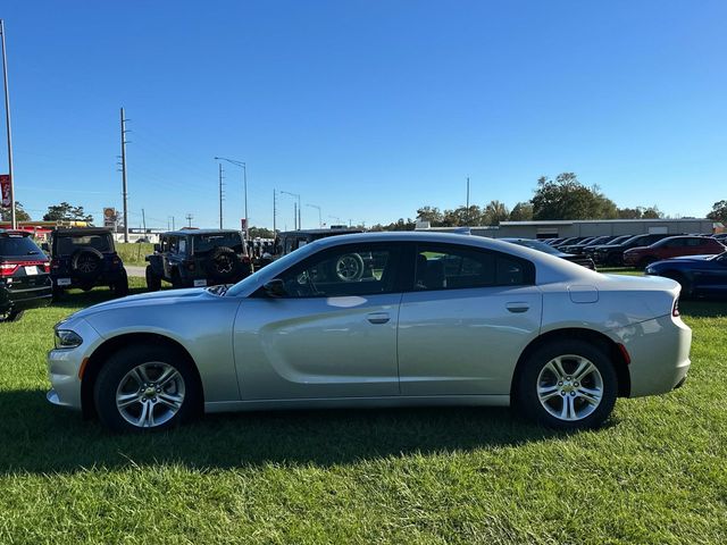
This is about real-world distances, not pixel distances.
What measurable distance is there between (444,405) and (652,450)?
1425 millimetres

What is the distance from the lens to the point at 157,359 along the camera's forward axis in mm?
3998

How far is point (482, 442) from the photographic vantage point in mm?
3855

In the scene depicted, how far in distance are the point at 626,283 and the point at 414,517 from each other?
2516 millimetres

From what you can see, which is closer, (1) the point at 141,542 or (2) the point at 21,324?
(1) the point at 141,542

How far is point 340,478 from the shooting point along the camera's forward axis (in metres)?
3.32

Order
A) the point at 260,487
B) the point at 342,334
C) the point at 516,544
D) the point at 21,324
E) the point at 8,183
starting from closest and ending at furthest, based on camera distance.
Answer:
the point at 516,544, the point at 260,487, the point at 342,334, the point at 21,324, the point at 8,183

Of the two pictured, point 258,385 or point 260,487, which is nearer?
point 260,487

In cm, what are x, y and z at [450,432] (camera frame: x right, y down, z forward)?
(65, 119, 406)

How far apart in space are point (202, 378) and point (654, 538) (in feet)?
9.70

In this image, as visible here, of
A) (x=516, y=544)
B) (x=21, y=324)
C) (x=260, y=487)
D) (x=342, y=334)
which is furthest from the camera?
(x=21, y=324)

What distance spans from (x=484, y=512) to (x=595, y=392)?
5.45ft

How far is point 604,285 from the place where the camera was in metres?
4.13

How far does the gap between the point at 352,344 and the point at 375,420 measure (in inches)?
29.6

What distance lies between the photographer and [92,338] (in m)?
3.96

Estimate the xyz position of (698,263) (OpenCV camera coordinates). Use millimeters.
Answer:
(6998, -178, 11391)

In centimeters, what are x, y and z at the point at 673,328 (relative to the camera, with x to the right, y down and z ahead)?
(231, 42, 406)

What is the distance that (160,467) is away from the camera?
11.3 feet

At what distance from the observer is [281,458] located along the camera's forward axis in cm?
361

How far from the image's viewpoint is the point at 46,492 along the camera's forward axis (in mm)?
3162

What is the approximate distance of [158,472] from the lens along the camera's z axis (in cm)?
337

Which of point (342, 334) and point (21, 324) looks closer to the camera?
point (342, 334)

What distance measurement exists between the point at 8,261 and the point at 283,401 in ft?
24.3
